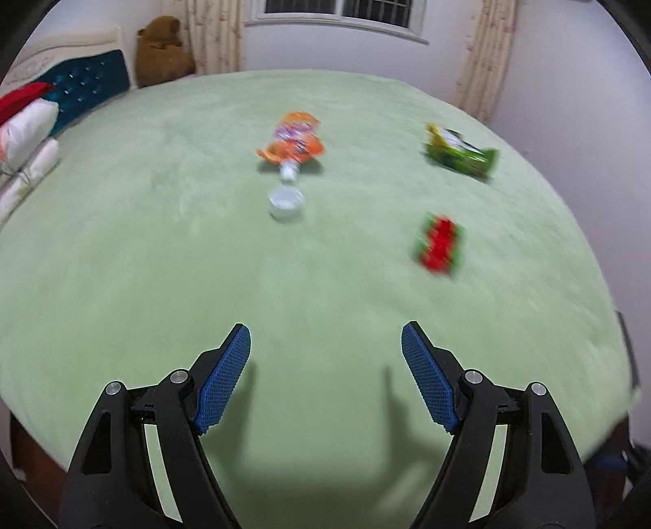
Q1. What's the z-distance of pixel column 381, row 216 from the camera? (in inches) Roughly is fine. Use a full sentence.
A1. The z-distance from the camera to pixel column 381, row 216 is 10 inches.

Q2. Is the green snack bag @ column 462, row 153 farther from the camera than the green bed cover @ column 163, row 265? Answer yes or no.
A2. Yes

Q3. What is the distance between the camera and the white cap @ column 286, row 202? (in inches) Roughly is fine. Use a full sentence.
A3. Seen from the camera, the white cap @ column 286, row 202 lies at a depth of 9 inches.

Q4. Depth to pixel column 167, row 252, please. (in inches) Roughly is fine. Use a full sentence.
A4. Pixel column 167, row 252 appears at a camera distance of 8 inches.

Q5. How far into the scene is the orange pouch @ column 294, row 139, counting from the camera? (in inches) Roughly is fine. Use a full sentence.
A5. The scene depth at the orange pouch @ column 294, row 139 is 11 inches.

